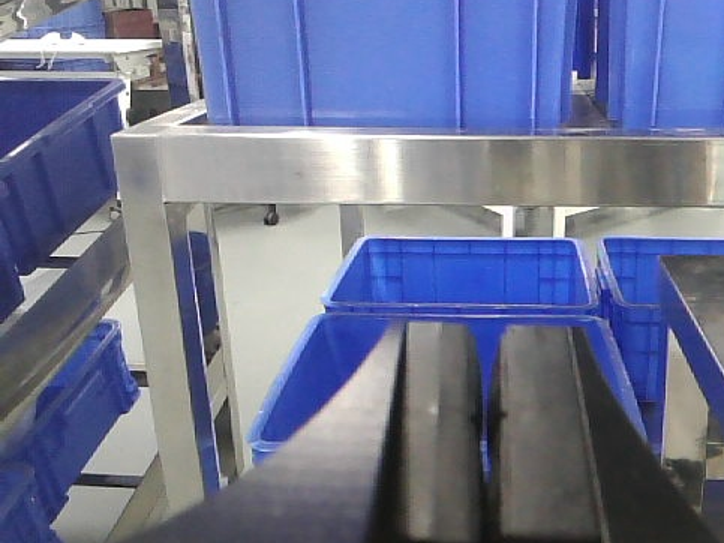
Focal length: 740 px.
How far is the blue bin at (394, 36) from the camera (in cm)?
63.1
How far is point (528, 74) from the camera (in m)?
0.629
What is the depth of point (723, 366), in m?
0.452
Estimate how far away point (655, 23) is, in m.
0.627
